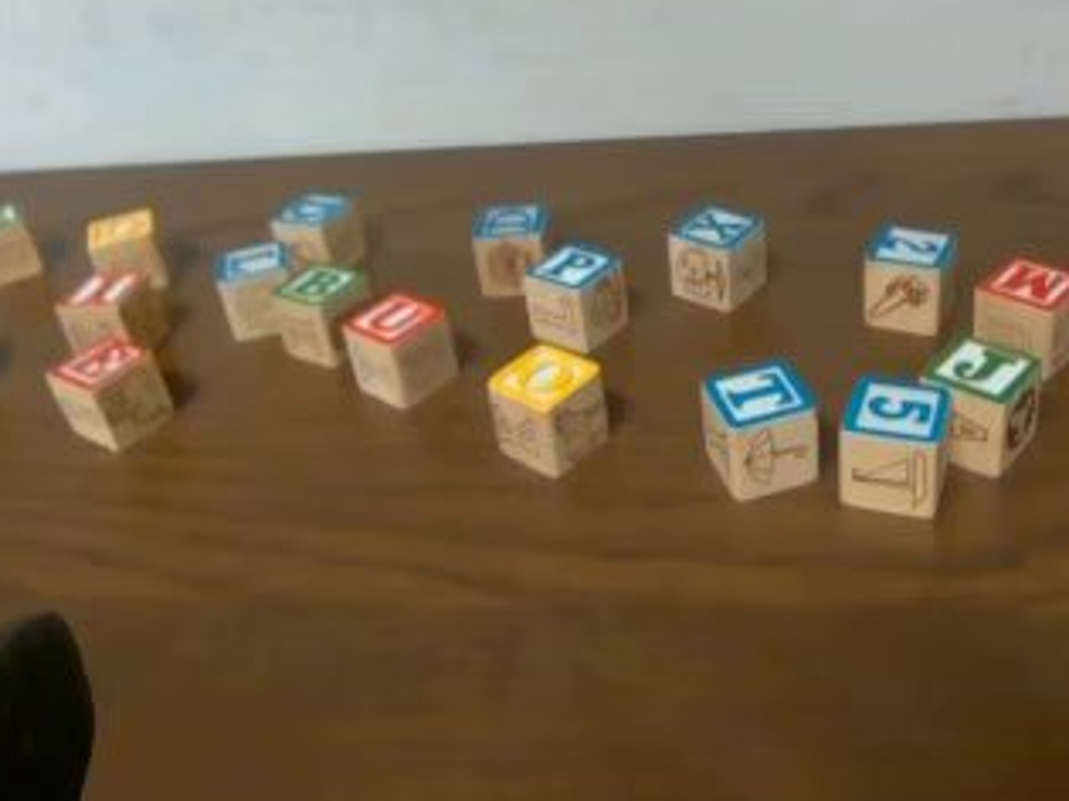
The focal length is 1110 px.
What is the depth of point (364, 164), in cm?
63.5
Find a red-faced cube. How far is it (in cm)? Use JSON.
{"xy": [405, 361], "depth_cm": 41.4}
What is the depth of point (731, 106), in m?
0.615
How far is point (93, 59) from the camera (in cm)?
64.4
